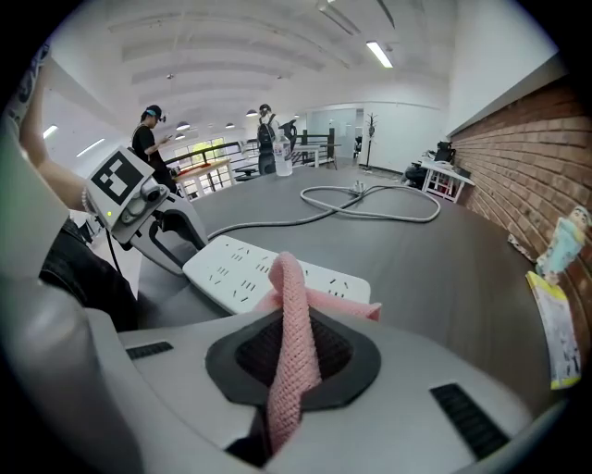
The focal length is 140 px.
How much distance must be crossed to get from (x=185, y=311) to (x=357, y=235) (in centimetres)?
29.0

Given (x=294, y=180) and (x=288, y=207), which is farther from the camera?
(x=294, y=180)

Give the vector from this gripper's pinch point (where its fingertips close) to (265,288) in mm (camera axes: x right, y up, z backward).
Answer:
(-26, -1, -28)

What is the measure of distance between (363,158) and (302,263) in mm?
5508

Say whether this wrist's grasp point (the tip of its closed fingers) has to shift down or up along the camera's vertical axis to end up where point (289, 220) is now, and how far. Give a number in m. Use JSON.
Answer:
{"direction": "up", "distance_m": 0.083}

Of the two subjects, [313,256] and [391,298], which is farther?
[313,256]

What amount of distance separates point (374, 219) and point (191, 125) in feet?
20.247

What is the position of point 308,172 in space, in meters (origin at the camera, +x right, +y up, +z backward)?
(0.048, 0.303, -0.639)

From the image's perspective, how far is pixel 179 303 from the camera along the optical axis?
0.473 ft

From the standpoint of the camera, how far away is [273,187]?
48.5cm

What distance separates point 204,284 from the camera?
13.9 cm

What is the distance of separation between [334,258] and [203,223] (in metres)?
0.321

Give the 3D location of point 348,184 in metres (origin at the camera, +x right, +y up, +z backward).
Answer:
(0.180, 0.183, -0.472)

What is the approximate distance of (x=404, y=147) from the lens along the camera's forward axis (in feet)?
10.440

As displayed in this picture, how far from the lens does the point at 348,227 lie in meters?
0.262

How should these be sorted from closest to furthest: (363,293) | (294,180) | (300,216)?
(363,293) → (300,216) → (294,180)

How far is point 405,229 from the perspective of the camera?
24.7cm

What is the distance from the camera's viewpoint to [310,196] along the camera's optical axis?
1.285 ft

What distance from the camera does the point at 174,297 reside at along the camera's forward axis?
150 millimetres

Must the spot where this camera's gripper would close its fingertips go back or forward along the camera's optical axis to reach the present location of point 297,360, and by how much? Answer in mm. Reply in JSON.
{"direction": "back", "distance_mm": 47}

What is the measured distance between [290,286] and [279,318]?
0.082ft

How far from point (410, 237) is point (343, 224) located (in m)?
0.135

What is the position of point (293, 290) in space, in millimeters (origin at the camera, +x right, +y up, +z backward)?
(-4, -40, -97)

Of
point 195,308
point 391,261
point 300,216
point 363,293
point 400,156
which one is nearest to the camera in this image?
point 363,293

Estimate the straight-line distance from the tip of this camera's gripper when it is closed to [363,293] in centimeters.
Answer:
7.1

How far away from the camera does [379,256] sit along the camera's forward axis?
196 mm

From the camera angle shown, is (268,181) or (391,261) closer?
(391,261)
